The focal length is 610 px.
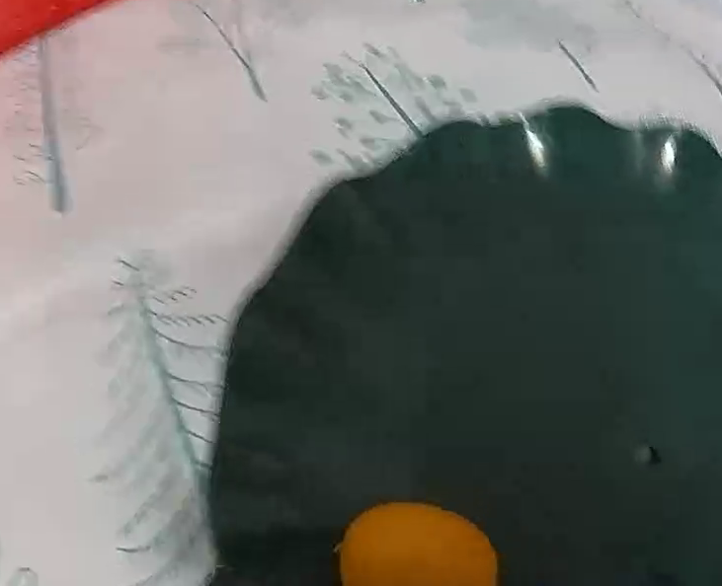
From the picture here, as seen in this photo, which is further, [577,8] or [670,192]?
[577,8]

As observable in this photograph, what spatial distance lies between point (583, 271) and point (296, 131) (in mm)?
119

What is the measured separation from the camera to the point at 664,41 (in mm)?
274

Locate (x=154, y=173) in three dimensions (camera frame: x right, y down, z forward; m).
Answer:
(-0.079, -0.048, 0.223)

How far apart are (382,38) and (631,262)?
0.15 metres

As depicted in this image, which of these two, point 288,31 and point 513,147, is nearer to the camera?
point 513,147

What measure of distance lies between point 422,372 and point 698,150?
0.439ft

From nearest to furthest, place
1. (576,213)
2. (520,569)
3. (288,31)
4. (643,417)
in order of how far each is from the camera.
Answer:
(520,569) → (643,417) → (576,213) → (288,31)

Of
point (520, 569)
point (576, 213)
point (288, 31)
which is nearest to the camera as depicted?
point (520, 569)

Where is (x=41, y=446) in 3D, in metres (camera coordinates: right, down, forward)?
(-0.102, 0.042, 0.168)

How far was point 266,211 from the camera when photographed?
0.21 m

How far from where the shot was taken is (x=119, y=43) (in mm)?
271

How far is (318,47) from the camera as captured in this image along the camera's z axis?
0.26 meters

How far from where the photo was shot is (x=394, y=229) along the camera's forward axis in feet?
0.59

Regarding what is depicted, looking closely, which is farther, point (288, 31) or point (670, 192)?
point (288, 31)

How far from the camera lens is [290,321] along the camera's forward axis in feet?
0.53

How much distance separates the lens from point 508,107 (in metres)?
0.24

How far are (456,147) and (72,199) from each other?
145 mm

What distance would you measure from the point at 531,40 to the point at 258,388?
211 millimetres

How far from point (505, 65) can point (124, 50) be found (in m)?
0.18

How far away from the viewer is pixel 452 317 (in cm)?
17.5

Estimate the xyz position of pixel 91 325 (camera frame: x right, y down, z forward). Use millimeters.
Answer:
(-90, 7, 189)

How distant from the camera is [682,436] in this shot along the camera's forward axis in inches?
6.18
